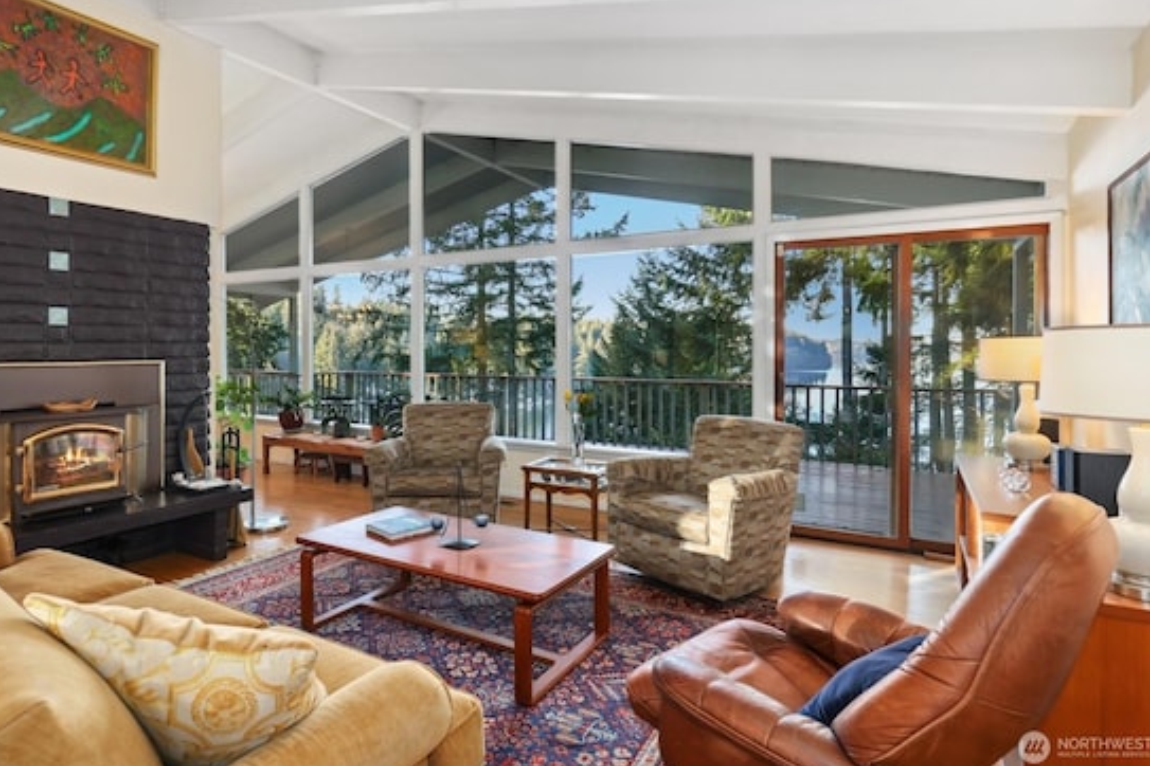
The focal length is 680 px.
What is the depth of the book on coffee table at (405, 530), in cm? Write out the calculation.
Edge pixels: (366, 534), (435, 521)
True span ≈ 32.6 cm
Span in the image = √((435 - 366)² + (534 - 521)²) = 70 px
Depth = focal length × true span / span in the image = 680 × 32.6 / 70 = 316.7 cm
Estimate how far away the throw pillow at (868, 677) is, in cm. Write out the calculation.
Edge pixels: (818, 723), (922, 633)
True span ≈ 31.4 cm
Span in the image = √((922 - 818)² + (723 - 633)²) = 138 px
Depth = focal length × true span / span in the image = 680 × 31.4 / 138 = 154.7 cm
